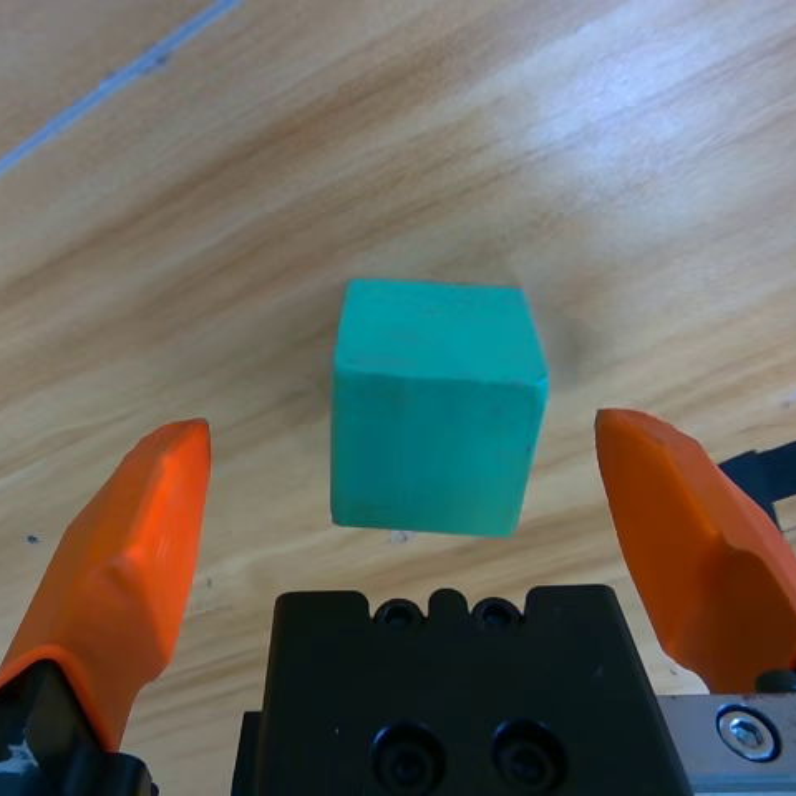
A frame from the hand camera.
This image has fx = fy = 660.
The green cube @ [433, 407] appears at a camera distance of one hundred twenty-one millimetres.
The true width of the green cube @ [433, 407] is thirty-nine millimetres.
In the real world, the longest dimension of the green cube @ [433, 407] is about fifty-five millimetres.
